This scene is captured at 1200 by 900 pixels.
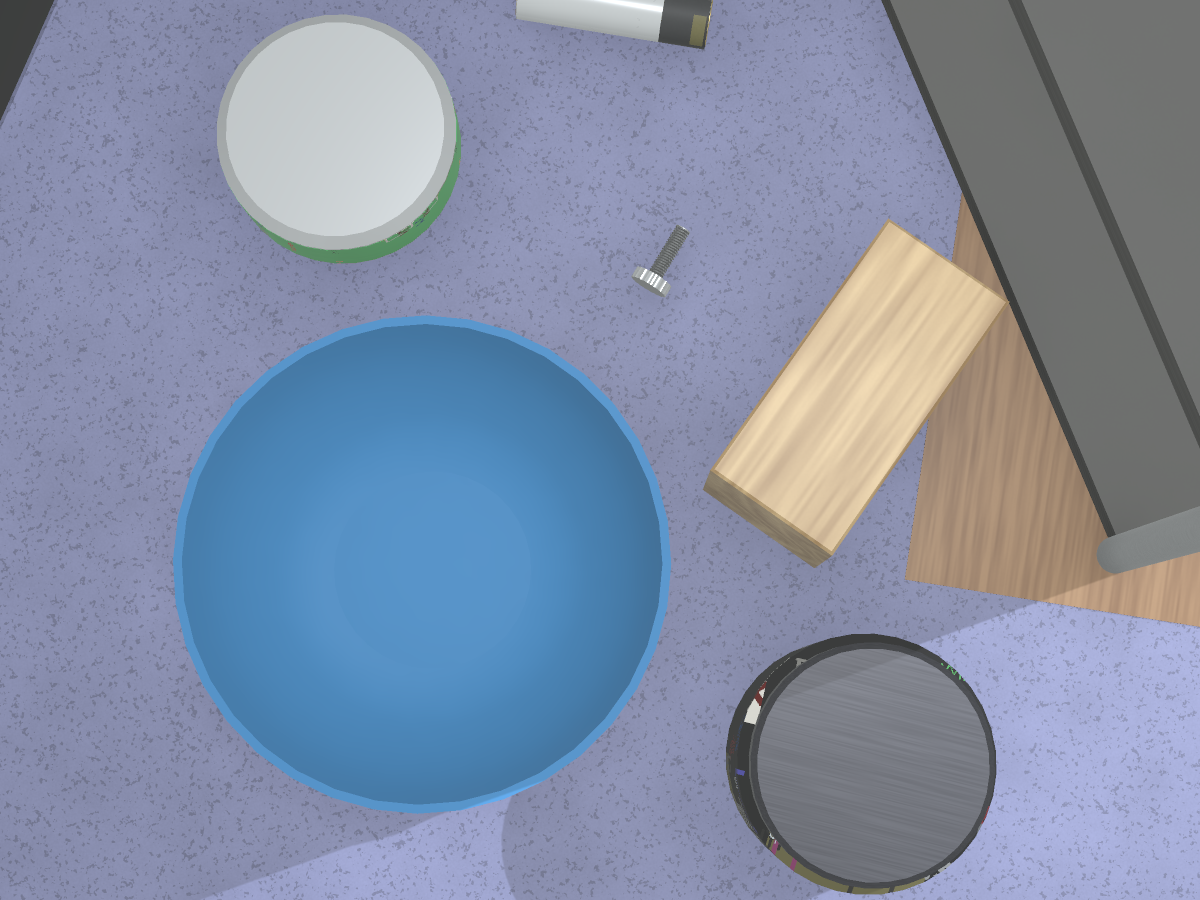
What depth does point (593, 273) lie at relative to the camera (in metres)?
0.868

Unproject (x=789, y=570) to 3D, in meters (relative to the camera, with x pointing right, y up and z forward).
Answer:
(0.068, -0.043, 0.855)

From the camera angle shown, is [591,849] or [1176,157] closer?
[1176,157]

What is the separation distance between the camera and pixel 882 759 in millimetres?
742

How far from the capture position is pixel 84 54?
34.56 inches

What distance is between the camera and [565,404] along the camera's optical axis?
0.828 metres

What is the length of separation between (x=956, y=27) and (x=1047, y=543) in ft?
0.621

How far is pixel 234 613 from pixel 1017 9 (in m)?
0.336

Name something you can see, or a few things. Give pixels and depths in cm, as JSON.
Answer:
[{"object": "can", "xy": [339, 138], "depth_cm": 83.8}, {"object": "bolt", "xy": [661, 264], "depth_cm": 85.8}]

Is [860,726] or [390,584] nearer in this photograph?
[860,726]

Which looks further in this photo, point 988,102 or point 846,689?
point 988,102

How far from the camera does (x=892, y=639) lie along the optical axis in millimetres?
764

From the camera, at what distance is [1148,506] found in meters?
0.842

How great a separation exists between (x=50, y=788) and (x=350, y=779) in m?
0.119

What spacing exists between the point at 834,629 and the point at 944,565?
0.150 ft

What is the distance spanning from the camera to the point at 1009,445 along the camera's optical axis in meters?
0.859

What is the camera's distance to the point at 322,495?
85.3 cm

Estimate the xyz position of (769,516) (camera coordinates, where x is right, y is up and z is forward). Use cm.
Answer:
(5.7, -2.2, 79.7)
